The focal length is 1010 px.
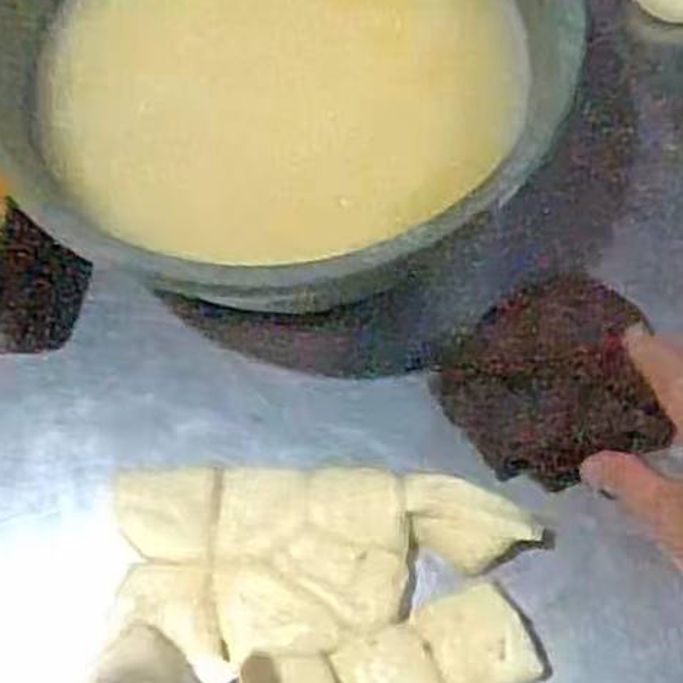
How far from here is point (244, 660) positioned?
478 millimetres

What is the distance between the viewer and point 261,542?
0.50 m

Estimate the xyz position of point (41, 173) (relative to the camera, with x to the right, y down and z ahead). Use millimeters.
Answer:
(-149, -83, 510)

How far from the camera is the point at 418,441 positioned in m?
0.53

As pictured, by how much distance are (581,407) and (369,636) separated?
150mm

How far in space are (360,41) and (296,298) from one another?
157 millimetres

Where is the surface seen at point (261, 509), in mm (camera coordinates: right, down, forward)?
(-40, 83, 501)

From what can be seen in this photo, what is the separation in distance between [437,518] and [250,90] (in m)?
0.26

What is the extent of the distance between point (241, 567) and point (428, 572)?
0.09 m

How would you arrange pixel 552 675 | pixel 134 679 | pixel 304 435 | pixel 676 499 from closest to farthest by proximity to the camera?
pixel 134 679 → pixel 676 499 → pixel 552 675 → pixel 304 435

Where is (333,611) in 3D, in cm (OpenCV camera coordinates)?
(-0.4, 12.9, 47.8)

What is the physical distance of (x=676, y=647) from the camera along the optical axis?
482mm

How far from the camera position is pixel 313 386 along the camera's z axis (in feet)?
1.76

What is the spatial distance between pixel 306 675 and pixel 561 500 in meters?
0.15

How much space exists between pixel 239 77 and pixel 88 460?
0.736 ft

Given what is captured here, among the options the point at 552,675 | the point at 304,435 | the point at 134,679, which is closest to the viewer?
the point at 134,679

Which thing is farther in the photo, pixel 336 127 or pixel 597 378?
pixel 336 127

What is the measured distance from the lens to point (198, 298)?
0.53 m

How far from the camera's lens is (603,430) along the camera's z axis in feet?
1.58

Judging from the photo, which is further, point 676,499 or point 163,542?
point 163,542

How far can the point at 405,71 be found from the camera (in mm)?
571

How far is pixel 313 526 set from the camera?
0.49m

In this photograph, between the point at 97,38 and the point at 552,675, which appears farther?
the point at 97,38
